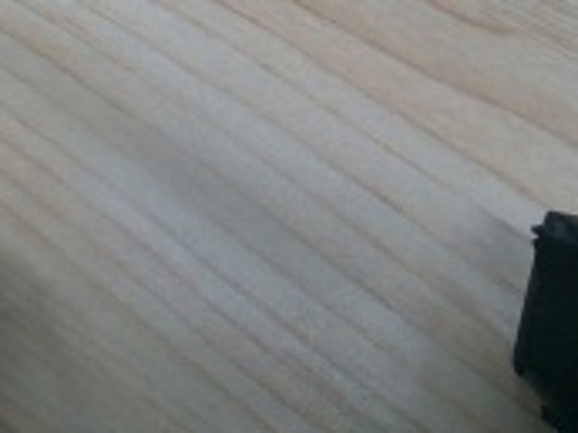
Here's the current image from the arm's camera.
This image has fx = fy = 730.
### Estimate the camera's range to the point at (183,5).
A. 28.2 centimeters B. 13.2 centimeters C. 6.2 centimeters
B

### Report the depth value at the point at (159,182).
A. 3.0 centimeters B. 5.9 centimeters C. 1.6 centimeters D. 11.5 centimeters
D

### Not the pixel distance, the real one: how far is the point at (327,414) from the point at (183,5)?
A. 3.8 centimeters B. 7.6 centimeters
B

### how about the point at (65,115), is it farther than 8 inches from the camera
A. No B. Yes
A

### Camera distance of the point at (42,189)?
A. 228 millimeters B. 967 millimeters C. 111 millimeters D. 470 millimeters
C

